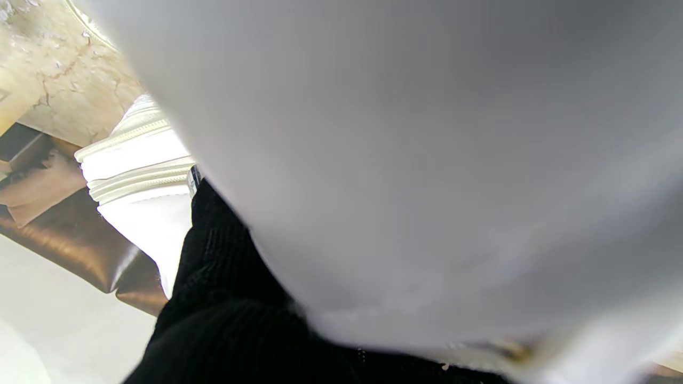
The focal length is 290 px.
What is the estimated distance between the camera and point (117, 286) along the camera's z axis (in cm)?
46.0

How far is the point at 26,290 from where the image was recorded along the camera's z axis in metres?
0.463

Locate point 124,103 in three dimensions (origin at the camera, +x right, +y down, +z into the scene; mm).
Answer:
(-261, -123, 360)

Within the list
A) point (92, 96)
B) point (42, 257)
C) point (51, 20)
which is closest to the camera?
point (51, 20)

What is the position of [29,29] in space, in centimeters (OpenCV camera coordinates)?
(-31.2, -17.7, 29.0)

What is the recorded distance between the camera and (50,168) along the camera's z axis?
0.618 m

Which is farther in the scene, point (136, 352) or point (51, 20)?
point (136, 352)

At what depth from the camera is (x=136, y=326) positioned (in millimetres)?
428

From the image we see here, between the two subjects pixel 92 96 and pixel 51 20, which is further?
pixel 92 96

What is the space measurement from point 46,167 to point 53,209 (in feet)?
0.437

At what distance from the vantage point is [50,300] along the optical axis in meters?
0.452

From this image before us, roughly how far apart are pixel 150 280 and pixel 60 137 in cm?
46.6

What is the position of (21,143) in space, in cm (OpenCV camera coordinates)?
(-72.8, -13.6, 66.5)

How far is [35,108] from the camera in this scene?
0.541 metres

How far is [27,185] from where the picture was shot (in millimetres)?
598

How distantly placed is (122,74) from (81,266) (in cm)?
36.7

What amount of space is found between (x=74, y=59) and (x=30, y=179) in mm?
482

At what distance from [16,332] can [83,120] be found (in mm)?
344

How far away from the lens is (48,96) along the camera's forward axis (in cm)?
45.0

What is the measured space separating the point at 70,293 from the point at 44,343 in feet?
0.242

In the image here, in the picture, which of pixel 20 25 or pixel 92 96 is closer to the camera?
pixel 20 25

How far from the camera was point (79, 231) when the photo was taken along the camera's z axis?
0.527m

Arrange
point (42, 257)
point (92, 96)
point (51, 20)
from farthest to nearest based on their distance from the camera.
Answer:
point (42, 257), point (92, 96), point (51, 20)
